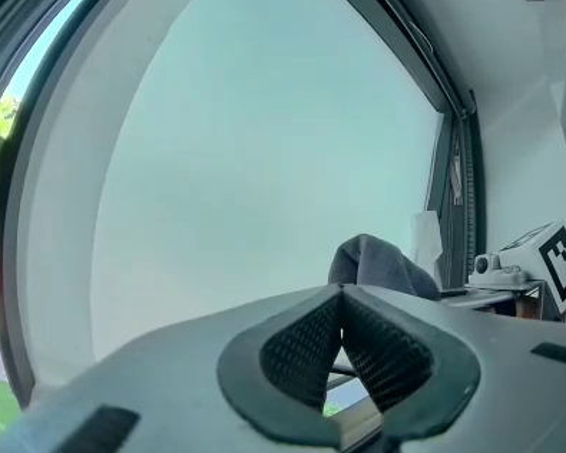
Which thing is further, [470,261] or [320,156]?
[470,261]

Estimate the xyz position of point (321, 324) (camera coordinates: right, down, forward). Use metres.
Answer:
(0.016, 0.044, 0.095)

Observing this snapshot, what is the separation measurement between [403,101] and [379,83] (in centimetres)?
10.1

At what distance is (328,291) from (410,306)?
1.48 inches

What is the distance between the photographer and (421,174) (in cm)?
49.9

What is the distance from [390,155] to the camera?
41.6 cm

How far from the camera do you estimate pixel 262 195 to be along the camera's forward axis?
0.990 feet

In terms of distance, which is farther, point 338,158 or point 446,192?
point 446,192

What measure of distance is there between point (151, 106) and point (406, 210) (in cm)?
54.4

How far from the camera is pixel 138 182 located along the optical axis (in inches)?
9.01

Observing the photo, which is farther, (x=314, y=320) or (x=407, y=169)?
(x=407, y=169)

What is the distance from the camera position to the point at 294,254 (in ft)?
1.131

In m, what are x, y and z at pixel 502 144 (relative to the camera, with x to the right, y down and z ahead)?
(0.620, -0.211, 0.387)

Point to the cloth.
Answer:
(373, 263)

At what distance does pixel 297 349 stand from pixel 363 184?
36.4 centimetres

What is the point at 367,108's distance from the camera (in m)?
0.358

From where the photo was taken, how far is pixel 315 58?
28.4 cm

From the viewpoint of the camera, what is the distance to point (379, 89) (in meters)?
0.360
